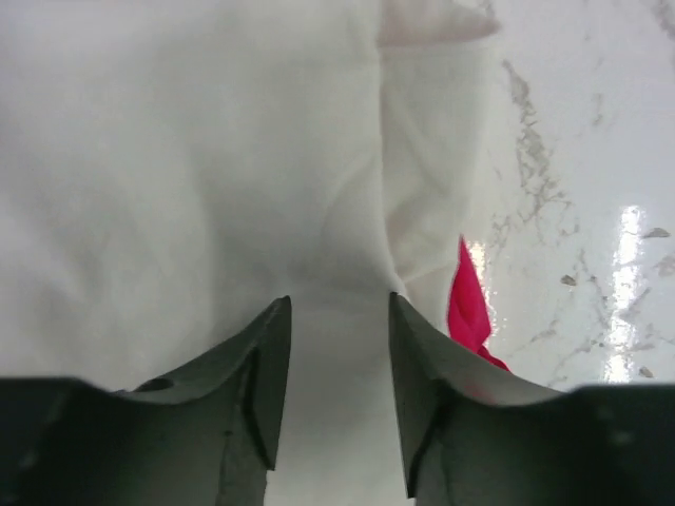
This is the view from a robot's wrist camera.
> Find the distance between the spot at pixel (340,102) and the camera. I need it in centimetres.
21.1
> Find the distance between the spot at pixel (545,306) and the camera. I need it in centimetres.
25.7
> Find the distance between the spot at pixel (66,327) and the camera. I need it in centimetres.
22.6
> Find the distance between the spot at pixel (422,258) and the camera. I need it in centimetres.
22.2
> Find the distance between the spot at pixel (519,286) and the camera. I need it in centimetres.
25.4
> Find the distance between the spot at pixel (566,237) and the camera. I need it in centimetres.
25.1
